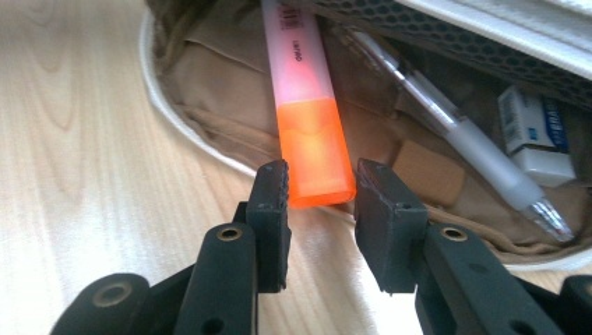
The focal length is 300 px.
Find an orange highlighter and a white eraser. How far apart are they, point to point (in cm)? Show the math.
Orange highlighter: pixel (300, 105), depth ≈ 10.2 cm
White eraser: pixel (538, 133), depth ≈ 11.7 cm
Difference in the image plane ≈ 9.3 cm
Depth difference = 11.7 - 10.2 = 1.5 cm
Straight-line distance = √(difference in the image plane² + depth difference²) = √(9.3² + 1.5²) = 9.4 cm
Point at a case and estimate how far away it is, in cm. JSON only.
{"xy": [224, 98], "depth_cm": 13.8}
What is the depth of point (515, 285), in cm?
5.2
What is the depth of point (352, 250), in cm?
12.2
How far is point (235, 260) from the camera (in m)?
0.059
